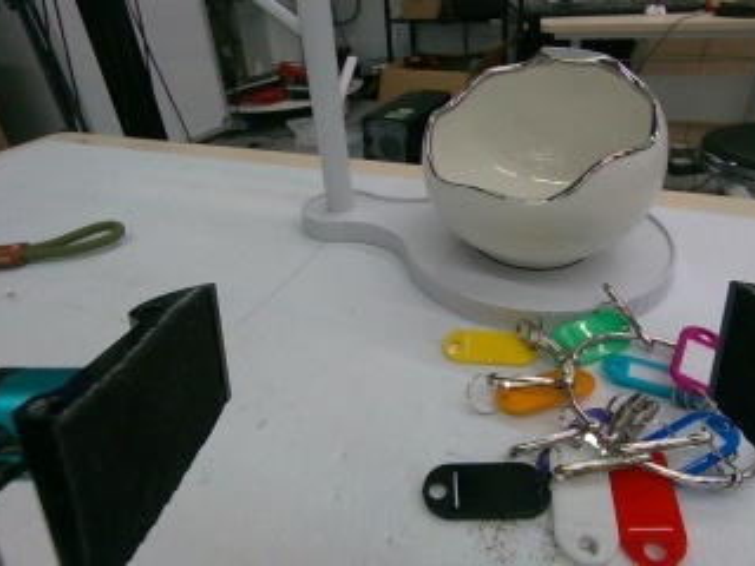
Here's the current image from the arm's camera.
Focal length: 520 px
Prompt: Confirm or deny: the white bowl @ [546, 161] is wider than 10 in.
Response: Nope

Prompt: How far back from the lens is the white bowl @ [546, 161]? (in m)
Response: About 0.332 m

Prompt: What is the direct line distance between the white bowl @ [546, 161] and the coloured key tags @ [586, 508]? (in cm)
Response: About 22.0 cm

